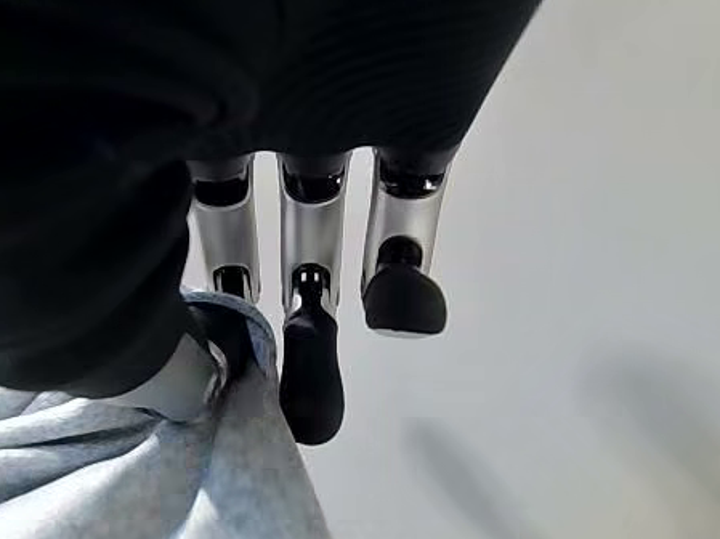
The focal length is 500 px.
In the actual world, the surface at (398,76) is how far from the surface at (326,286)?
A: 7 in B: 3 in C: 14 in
B
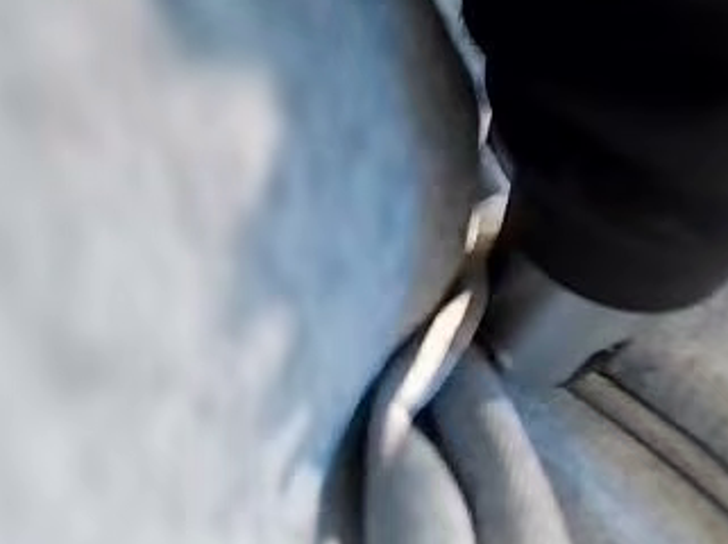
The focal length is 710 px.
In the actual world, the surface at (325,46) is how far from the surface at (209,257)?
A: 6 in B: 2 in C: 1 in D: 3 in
C
